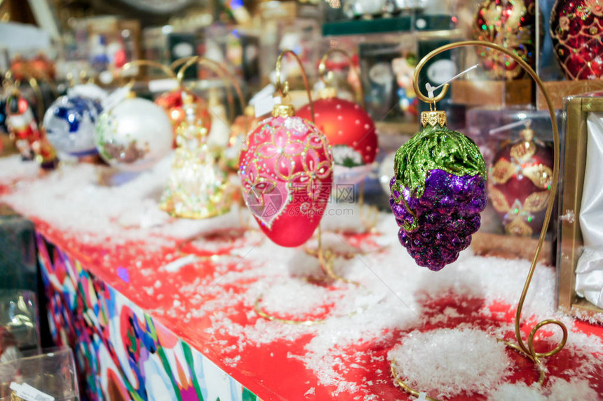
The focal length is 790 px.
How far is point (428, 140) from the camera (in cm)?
47.7
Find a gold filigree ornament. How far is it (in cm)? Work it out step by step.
Position in the image: (195, 168)
Edges: (190, 60), (198, 217)
Size in the image = sqrt((198 - 190)**2 + (217 - 60)**2) = 157 px
Actual size ~ 14.0 cm
Depth = focal length * actual size / size in the image = 790 * 14.0 / 157 = 70.4 cm
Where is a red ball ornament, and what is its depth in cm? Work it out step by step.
Position in the image: (287, 176)
Edges: (282, 104), (289, 246)
Size in the image = sqrt((289 - 282)**2 + (246 - 104)**2) = 142 px
Actual size ~ 10.1 cm
Depth = focal length * actual size / size in the image = 790 * 10.1 / 142 = 56.2 cm
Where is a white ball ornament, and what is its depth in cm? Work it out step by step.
Position in the image: (133, 134)
Edges: (96, 144), (171, 124)
Size in the image = sqrt((171 - 96)**2 + (144 - 124)**2) = 78 px
Actual size ~ 6.9 cm
Depth = focal length * actual size / size in the image = 790 * 6.9 / 78 = 69.9 cm
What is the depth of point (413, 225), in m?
0.479
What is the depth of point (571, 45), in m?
0.560
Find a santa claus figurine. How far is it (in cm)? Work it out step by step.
Position in the image: (28, 132)
Edges: (8, 96), (47, 168)
Size in the image = sqrt((47 - 8)**2 + (168 - 96)**2) = 82 px
Actual size ~ 10.1 cm
Depth = focal length * actual size / size in the image = 790 * 10.1 / 82 = 97.3 cm
